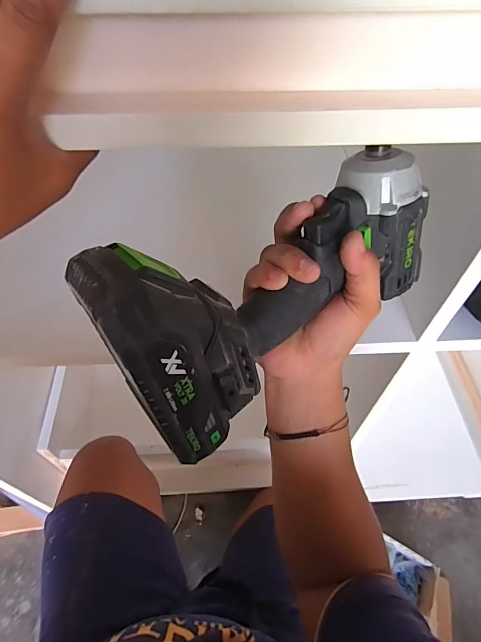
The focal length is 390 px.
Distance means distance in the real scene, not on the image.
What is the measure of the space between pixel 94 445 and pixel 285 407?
1.619 ft

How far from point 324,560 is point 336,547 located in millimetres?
18

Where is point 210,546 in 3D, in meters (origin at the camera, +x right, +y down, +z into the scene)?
(-0.064, 0.483, 0.837)

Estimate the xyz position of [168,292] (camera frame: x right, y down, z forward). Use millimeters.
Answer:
(-34, -13, 184)

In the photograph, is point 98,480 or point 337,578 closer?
point 337,578

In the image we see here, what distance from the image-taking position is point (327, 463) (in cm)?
31.2

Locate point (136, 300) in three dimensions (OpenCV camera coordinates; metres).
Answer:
(-0.044, -0.009, 0.164)

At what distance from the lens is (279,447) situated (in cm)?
32.2

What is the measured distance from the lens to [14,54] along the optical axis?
0.15m

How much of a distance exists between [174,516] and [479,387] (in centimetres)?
76.6

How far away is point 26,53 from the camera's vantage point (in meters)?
0.15

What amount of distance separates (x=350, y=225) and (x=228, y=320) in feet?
0.37

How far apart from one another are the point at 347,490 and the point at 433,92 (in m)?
0.28

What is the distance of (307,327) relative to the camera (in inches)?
10.85

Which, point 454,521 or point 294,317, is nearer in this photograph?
point 294,317

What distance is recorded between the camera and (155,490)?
0.67m

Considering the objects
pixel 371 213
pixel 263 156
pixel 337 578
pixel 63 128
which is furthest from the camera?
pixel 263 156

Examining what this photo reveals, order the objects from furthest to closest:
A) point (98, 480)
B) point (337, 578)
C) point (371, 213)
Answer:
point (98, 480) → point (337, 578) → point (371, 213)

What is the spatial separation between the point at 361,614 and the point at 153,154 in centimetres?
53.0

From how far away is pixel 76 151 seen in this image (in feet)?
0.70

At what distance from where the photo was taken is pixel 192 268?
0.60 metres

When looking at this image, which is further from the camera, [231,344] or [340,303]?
[340,303]

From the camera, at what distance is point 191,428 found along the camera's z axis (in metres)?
0.21
